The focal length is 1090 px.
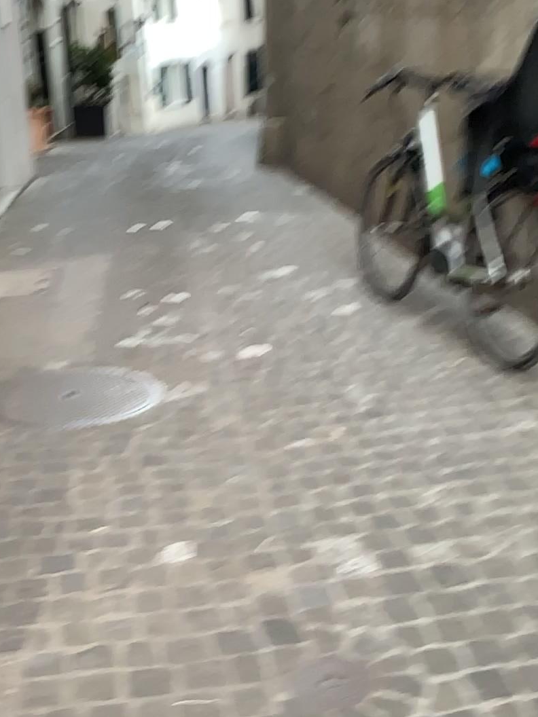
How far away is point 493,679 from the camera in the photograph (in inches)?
93.6

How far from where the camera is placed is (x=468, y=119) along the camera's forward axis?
407 centimetres

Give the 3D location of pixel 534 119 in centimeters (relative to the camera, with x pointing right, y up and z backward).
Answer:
(93, 84, -381)

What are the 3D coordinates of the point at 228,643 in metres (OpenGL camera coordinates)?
(-0.10, -0.67, -2.57)

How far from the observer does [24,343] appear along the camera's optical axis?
15.7ft

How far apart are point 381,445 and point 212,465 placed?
55 centimetres

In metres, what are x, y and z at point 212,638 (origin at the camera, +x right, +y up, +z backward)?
(-0.13, -0.66, -2.59)

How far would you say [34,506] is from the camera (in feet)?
10.8

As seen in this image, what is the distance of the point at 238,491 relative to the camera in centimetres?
333

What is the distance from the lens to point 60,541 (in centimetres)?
307

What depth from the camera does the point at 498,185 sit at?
4.05 metres

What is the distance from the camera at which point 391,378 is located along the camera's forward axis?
4139mm

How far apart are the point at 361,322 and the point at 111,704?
2741mm

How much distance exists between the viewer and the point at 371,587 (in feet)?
9.05
